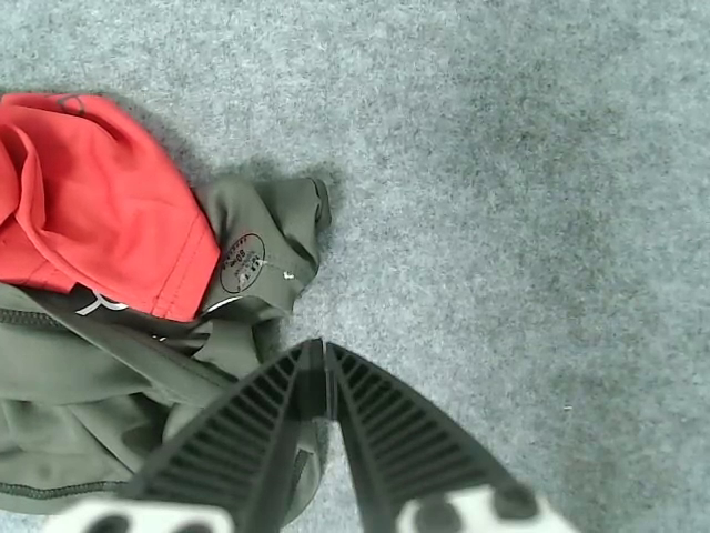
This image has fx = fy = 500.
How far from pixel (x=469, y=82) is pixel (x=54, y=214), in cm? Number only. 20.7
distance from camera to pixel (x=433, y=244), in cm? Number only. 25.5
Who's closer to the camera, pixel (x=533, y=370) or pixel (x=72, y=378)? pixel (x=72, y=378)
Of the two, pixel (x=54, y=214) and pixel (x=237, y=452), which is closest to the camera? pixel (x=237, y=452)
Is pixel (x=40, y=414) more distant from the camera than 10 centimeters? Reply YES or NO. YES
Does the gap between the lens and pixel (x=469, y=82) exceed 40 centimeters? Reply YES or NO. NO
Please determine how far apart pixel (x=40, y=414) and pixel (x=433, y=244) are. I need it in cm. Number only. 20.3
